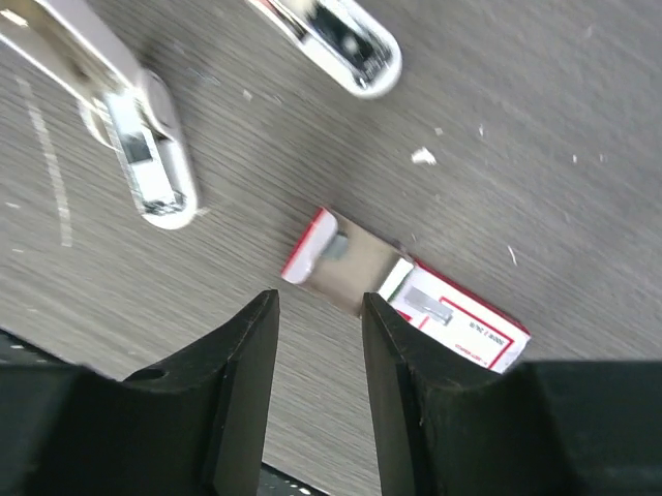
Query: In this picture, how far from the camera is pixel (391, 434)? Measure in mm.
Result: 87
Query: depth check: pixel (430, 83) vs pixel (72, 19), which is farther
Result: pixel (430, 83)
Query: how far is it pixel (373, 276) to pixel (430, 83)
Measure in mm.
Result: 91
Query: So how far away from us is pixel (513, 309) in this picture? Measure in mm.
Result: 203
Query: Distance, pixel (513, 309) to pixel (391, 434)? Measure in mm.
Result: 142
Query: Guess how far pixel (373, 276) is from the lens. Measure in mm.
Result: 198
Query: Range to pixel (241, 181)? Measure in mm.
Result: 189
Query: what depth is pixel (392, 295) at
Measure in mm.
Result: 192
